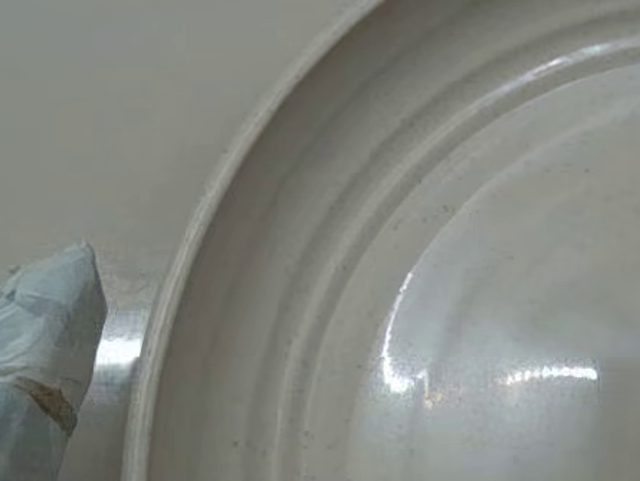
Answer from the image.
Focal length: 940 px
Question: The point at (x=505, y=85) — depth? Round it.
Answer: 15 centimetres

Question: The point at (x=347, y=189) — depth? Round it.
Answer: 15 centimetres

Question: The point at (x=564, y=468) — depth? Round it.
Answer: 14 centimetres

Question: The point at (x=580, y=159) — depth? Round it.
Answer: 16 centimetres

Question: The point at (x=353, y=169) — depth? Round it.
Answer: 15 centimetres

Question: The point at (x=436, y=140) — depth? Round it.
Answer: 15 centimetres

